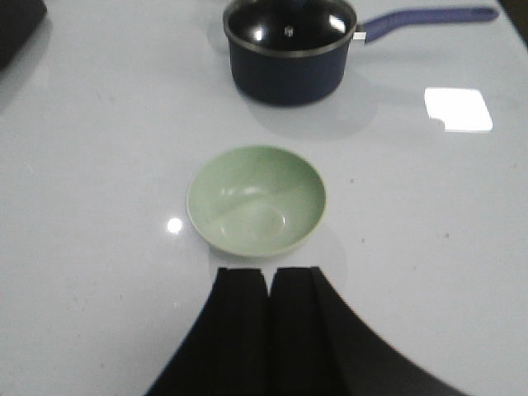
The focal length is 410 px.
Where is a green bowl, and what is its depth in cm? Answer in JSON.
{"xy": [257, 198], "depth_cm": 45.7}
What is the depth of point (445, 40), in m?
0.643
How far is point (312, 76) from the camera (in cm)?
50.9
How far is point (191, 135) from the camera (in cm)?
51.5
